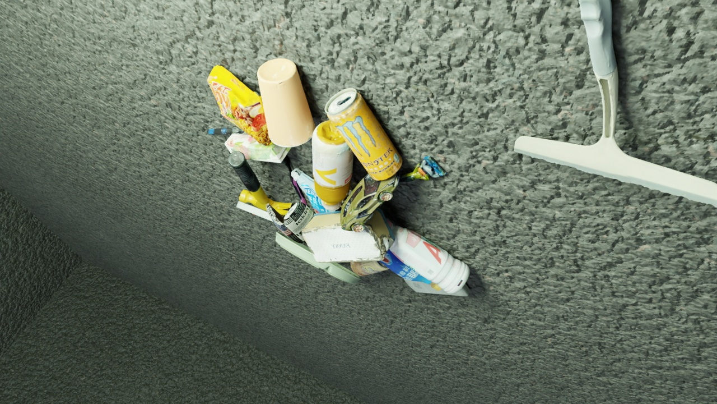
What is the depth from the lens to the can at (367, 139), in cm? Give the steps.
Opposite edges: (335, 93), (389, 178)
Actual size across the line of sight ≈ 15.2 cm
Size in pixels = √((389 - 335)² + (178 - 93)²) = 101 px
Focal length ≈ 510 px
Depth = focal length · actual size / size in pixels = 510 · 15.2 / 101 = 76.8 cm
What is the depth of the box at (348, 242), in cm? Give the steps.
Opposite edges: (304, 241), (392, 237)
Actual size across the line of sight ≈ 16.7 cm
Size in pixels = √((392 - 304)² + (241 - 237)²) = 88 px
Depth = focal length · actual size / size in pixels = 510 · 16.7 / 88 = 96.8 cm
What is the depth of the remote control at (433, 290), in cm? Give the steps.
Opposite edges: (407, 284), (468, 289)
Actual size across the line of sight ≈ 13.5 cm
Size in pixels = √((468 - 407)² + (289 - 284)²) = 61 px
Depth = focal length · actual size / size in pixels = 510 · 13.5 / 61 = 112.9 cm
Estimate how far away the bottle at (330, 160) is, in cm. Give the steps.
Opposite edges: (330, 121), (330, 210)
Actual size across the line of sight ≈ 15.2 cm
Size in pixels = 210 - 121 = 89 px
Depth = focal length · actual size / size in pixels = 510 · 15.2 / 89 = 87.1 cm
